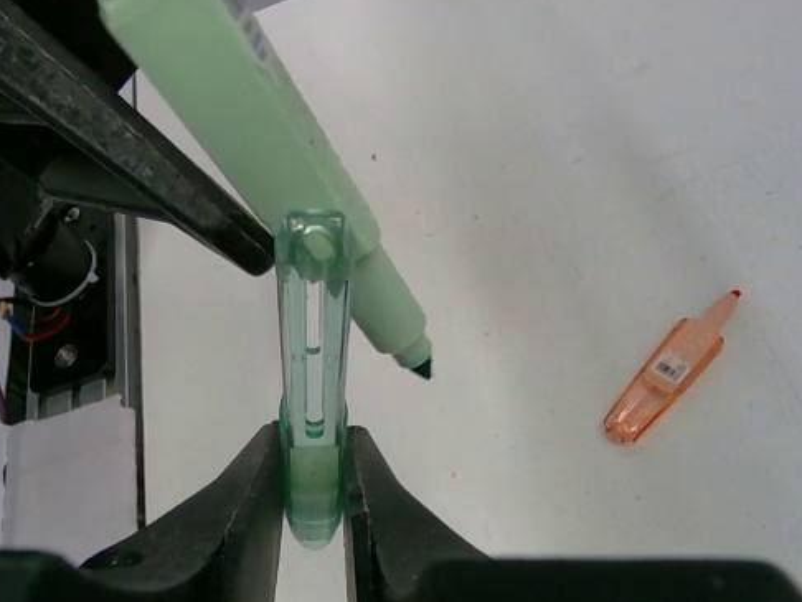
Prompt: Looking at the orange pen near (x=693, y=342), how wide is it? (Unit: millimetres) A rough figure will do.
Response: 26 millimetres

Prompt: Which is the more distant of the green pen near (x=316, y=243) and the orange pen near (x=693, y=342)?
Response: The orange pen

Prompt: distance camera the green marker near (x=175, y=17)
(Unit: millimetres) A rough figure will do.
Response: 76 millimetres

